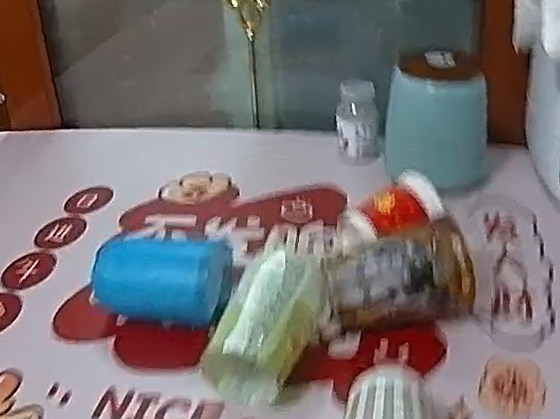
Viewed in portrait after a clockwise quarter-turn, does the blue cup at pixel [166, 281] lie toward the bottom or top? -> Top
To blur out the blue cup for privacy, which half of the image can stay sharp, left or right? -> Right
